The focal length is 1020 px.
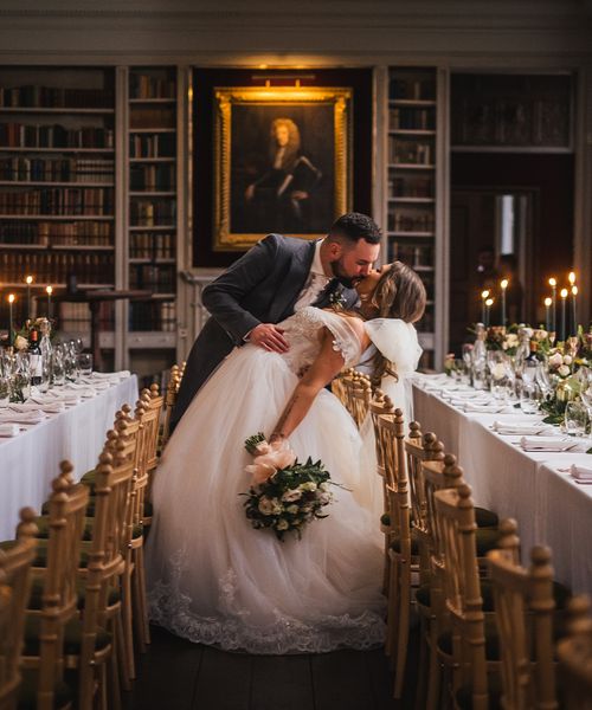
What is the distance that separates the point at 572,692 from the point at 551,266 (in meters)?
10.1

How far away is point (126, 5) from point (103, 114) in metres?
1.05

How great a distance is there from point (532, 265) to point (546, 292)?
1.14ft

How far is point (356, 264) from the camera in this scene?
4.14 meters

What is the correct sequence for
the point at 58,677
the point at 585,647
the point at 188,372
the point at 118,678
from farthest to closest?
the point at 188,372
the point at 118,678
the point at 58,677
the point at 585,647

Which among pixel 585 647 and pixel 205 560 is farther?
pixel 205 560

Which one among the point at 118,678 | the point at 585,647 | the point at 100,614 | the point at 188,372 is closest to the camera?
the point at 585,647

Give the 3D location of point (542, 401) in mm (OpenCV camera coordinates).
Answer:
(1153, 218, 4785)

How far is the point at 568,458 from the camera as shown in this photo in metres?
3.33

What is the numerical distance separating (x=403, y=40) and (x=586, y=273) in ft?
9.65

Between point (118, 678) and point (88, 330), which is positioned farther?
point (88, 330)

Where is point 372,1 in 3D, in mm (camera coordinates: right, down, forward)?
(728, -3369, 9766)

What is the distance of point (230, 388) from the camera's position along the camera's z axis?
156 inches

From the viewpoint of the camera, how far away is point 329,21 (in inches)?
385

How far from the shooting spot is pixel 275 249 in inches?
173

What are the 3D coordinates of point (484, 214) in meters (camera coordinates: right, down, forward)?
(2.29, -1.70, 12.42)

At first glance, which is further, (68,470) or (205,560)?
(205,560)

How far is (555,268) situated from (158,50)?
4.72 m

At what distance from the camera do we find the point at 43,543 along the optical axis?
335 centimetres

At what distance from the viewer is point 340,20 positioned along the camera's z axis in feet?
32.1

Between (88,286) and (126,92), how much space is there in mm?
1905

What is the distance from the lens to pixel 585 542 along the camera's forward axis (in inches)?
107

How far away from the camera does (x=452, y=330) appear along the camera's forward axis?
1238 centimetres
